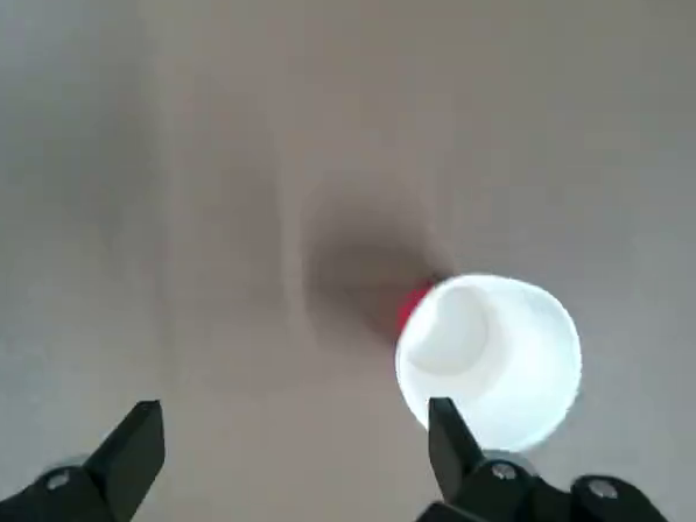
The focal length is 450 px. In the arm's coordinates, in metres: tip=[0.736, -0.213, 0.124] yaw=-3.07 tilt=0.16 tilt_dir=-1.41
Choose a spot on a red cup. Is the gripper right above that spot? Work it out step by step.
Red cup: pixel (489, 362)
Spot straight below the gripper: (313, 343)
Error right in the image ≈ 0.103 m
Error up in the image ≈ -0.010 m
Image right, in the arm's axes = (cos(yaw), sin(yaw)) = (cos(-3.07), sin(-3.07)) = (-0.997, -0.072)
Image up, in the arm's axes = (-sin(yaw), cos(yaw)) = (0.072, -0.997)
Move = error right · image right + error up · image up = 0.103 · (-0.997, -0.072) + (-0.010) · (0.072, -0.997) = (-0.103, 0.003) m
New position = tip + move = (0.736, -0.213) + (-0.103, 0.003) = (0.633, -0.210) m
Distance to move = √((-0.103)² + 0.003²) = 0.103 m
Lined up (within 0.02 m)? 0.103 ≥ 0.02, so no
